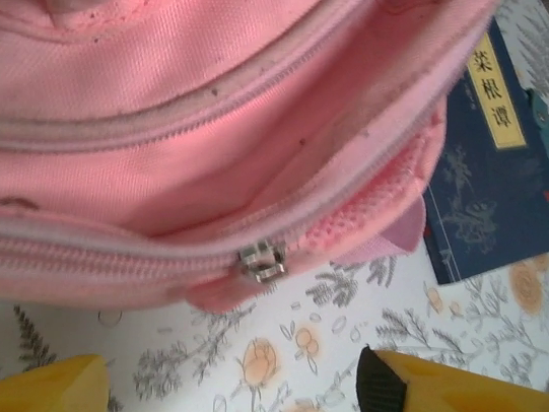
**Suppose the arm on whichever side of the frame is closer handles the navy book at pixel (488, 184). Is that the right-side arm?
(A) yes
(B) no**
(A) yes

**If this image were spun half a turn, would the gripper appear left of the navy book at pixel (488, 184)?
(A) yes
(B) no**
(B) no

